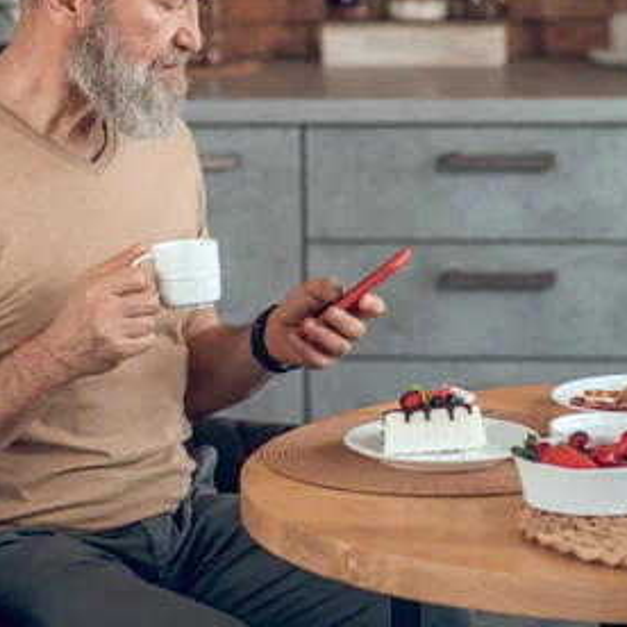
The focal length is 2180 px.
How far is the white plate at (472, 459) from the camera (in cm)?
221.1
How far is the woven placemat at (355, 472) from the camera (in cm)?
215.6
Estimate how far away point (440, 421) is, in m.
2.193
